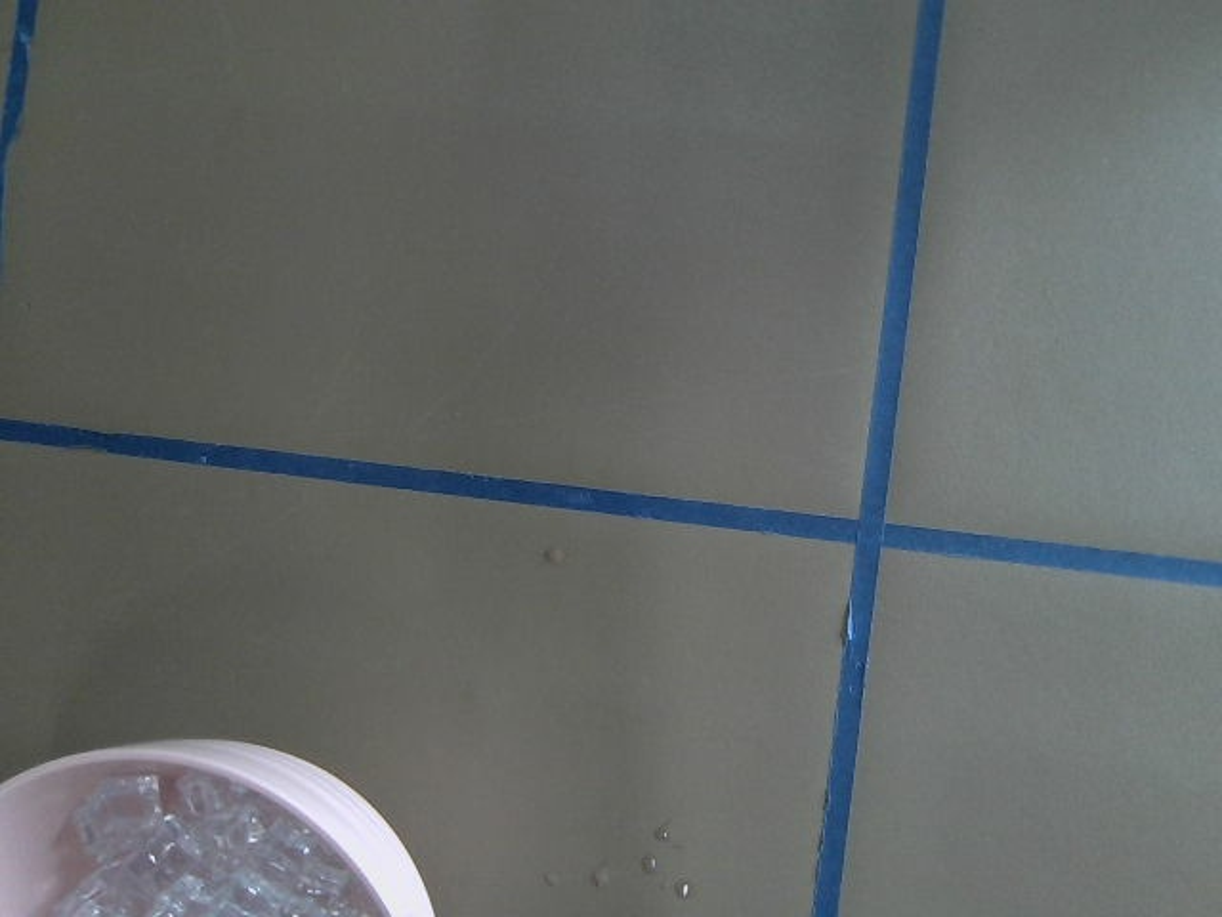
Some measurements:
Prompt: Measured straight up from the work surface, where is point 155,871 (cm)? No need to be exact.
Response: about 5 cm

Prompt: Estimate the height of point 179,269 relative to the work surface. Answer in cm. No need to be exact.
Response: about 0 cm

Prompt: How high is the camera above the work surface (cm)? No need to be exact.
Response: about 37 cm

